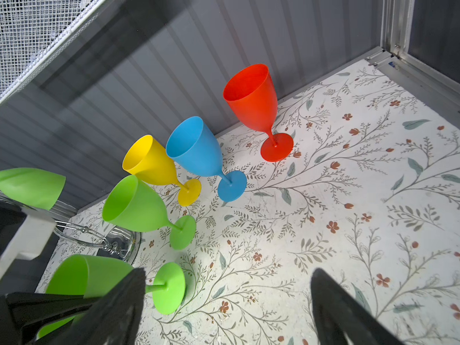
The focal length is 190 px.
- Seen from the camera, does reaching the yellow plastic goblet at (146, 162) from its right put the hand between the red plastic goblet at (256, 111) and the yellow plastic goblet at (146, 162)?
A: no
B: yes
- B
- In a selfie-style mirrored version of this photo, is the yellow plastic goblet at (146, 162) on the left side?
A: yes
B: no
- B
